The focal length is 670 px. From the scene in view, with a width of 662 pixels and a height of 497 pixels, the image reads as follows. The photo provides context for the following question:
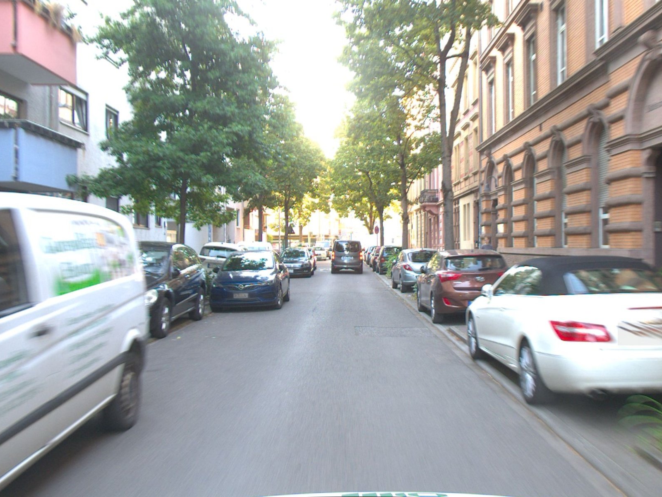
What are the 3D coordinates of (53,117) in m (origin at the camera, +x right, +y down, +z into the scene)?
(-7.85, -3.55, 19.32)

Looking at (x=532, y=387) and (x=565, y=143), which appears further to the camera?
(x=565, y=143)

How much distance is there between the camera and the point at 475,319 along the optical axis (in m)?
9.38

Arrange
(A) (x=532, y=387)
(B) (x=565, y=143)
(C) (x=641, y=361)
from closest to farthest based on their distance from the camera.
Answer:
(C) (x=641, y=361)
(A) (x=532, y=387)
(B) (x=565, y=143)

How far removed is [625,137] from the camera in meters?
14.9

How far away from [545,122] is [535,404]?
17145 mm

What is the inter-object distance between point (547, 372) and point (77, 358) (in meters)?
4.06

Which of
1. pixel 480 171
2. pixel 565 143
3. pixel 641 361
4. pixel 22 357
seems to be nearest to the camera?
pixel 22 357

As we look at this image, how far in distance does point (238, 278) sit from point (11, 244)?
1264 cm

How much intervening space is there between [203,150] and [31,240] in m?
12.9

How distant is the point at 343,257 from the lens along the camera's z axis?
38174 millimetres

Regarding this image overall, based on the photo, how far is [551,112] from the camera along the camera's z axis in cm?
2116

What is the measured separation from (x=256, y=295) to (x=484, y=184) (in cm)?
1804

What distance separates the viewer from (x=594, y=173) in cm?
1809

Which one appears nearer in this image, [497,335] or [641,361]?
[641,361]

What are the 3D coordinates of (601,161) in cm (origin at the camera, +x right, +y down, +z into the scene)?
(726, -222, 1762)

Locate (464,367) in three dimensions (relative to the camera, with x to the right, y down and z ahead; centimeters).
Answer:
(172, 146, 856)

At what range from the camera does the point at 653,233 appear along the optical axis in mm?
14562

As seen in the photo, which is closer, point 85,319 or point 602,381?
point 85,319

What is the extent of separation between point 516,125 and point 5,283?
77.1ft

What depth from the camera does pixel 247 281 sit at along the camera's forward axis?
1654cm

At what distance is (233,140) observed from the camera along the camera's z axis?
1654 centimetres

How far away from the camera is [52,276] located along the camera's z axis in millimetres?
4394
